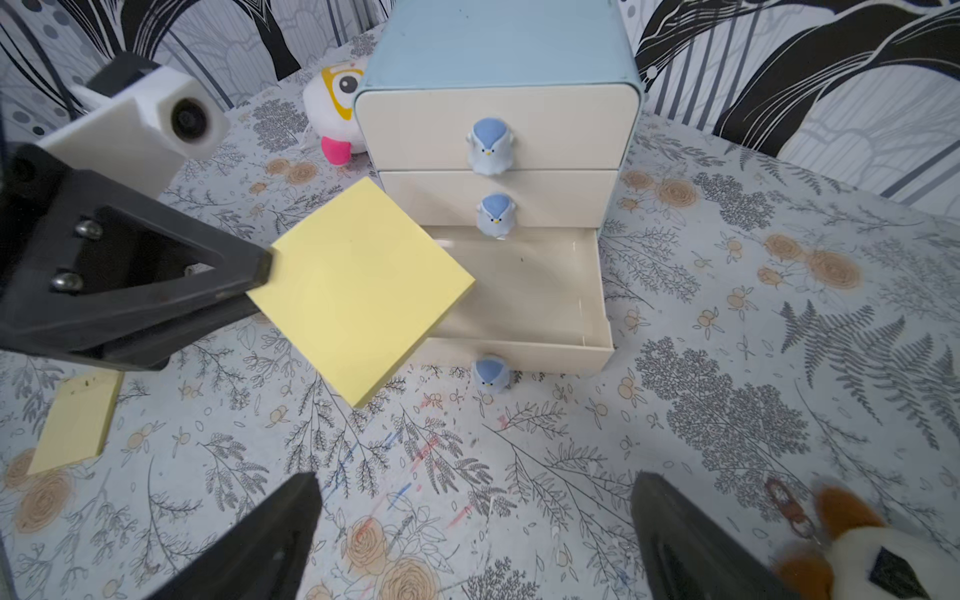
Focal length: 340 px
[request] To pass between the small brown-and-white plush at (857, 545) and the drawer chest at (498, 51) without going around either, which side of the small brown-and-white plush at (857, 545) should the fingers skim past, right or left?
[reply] Left
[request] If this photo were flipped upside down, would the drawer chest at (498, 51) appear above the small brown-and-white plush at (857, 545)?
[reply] No
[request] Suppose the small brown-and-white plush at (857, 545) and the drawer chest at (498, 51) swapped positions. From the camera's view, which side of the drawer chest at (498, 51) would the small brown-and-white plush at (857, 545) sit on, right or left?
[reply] Left
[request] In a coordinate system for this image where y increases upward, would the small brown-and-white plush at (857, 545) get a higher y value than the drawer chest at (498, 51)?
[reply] No
